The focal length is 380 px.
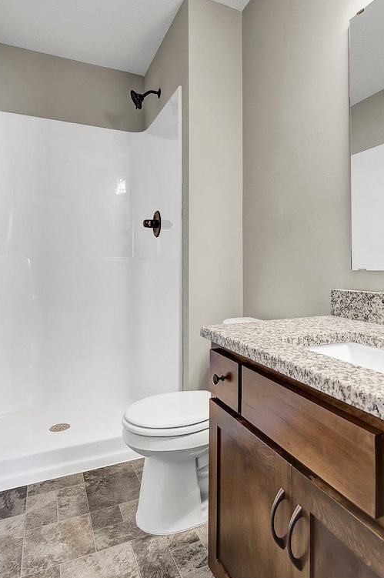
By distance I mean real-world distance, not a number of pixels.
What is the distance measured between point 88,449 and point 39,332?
3.16 feet

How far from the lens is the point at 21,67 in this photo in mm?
2569

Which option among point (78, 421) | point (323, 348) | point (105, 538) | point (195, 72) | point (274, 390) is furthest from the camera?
point (78, 421)

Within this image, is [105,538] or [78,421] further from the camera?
[78,421]

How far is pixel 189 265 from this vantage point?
199cm

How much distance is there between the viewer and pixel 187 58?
1959 mm

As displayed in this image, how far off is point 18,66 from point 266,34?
1713 mm

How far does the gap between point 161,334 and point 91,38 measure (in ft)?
6.40

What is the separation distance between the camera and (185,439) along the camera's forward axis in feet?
4.85

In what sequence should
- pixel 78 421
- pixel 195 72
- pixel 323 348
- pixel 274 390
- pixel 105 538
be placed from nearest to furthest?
pixel 274 390 < pixel 323 348 < pixel 105 538 < pixel 195 72 < pixel 78 421

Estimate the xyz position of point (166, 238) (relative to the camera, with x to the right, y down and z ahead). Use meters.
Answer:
(-0.15, -0.30, 2.29)

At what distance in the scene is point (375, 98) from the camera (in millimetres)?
1231

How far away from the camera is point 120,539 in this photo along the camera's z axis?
1.50m

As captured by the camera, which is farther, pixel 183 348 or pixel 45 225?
pixel 45 225

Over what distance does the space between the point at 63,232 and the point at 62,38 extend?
4.10 ft

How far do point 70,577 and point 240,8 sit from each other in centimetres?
272

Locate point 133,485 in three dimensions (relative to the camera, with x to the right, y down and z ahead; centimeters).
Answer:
(-27, 92, 185)

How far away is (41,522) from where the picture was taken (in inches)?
63.9

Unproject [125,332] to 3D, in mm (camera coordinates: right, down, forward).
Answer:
(-489, 316, 2890)

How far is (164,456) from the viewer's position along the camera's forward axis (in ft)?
4.90

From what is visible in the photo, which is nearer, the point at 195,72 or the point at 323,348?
the point at 323,348

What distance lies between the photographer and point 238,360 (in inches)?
40.0

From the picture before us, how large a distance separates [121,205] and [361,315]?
81.2 inches
